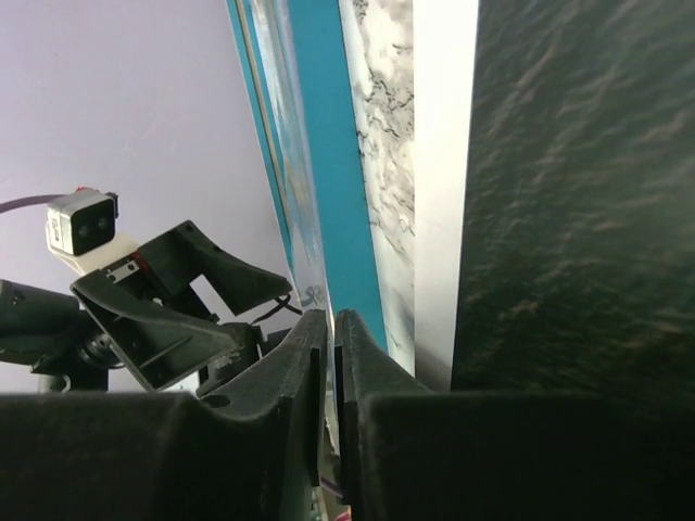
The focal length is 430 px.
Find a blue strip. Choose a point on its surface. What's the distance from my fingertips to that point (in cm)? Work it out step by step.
Where the fingertips would meet: pixel (332, 319), depth ~ 14.9 cm
Blue strip: pixel (317, 29), depth ~ 12.8 cm
Forward = object depth - fingertip depth = 12.8 - 14.9 = -2.1 cm
Right of the fingertips ~ -0.4 cm
Down from the fingertips ~ -9.0 cm
Distance = sqrt(forward**2 + right**2 + down**2) = sqrt((-2.1)**2 + (-0.4)**2 + (-9.0)**2) = 9.3 cm
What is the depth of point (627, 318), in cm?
4.3
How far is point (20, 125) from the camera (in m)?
0.612
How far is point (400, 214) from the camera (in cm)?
12.0
